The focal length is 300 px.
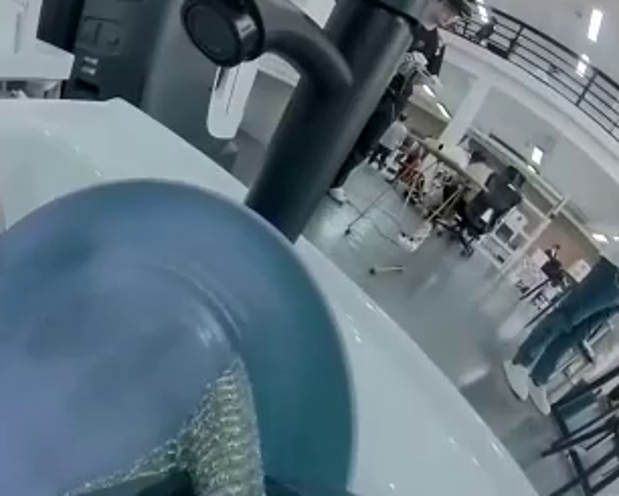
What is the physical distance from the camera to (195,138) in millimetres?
1176

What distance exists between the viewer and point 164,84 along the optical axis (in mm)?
935

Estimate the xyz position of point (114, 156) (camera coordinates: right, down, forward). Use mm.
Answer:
(-175, -95, 250)

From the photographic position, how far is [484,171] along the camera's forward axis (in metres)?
3.376

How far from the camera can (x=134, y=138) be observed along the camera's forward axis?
0.285 m

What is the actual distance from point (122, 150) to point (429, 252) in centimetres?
270.5

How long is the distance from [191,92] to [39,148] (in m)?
0.968

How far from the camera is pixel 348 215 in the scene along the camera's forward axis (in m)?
2.220

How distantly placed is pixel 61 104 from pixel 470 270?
350.4cm

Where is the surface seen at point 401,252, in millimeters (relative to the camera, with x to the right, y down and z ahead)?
(647, 16, 2203)

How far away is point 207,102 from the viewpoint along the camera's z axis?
1130 mm

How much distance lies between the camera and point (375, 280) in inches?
61.82

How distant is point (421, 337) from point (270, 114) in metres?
2.155

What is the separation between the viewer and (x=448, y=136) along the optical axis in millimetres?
4707
